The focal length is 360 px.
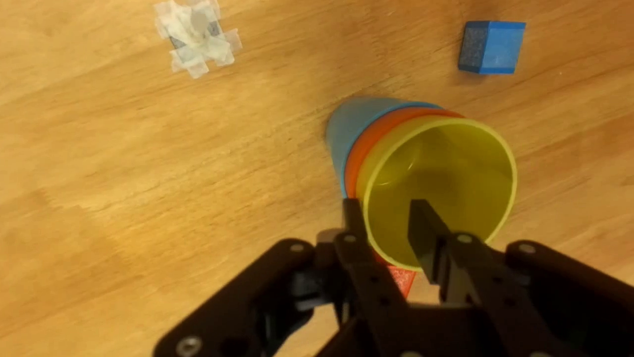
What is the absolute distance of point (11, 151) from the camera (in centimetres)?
23.9

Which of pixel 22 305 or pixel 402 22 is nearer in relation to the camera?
pixel 402 22

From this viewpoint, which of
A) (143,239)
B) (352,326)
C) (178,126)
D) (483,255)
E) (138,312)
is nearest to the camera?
(352,326)

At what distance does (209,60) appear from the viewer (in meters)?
0.24

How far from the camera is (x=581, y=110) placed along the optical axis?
0.32m

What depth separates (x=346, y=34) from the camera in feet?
0.83

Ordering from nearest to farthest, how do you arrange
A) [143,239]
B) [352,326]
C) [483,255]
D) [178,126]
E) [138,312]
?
[352,326] < [483,255] < [178,126] < [143,239] < [138,312]

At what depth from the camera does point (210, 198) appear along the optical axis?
281 mm

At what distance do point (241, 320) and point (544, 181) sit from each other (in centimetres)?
34.4

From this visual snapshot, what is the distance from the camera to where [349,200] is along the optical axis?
0.16m

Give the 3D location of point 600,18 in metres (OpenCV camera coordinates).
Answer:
(0.222, -0.128, 0.287)

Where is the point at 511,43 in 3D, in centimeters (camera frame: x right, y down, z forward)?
(13.2, -9.4, 24.8)

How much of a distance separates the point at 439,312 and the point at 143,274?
269 millimetres

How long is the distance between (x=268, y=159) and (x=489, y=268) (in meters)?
0.20

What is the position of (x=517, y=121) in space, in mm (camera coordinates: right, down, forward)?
(170, -50, 309)

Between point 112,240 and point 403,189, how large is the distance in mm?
221

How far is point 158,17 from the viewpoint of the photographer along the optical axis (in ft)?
0.74

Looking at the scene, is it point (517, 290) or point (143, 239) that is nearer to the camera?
point (517, 290)

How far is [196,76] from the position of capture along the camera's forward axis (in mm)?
244

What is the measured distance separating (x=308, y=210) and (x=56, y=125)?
186 mm

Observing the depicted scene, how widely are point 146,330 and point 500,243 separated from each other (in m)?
0.34

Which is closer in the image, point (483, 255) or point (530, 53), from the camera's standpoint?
point (483, 255)

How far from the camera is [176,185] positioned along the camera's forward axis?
0.27m
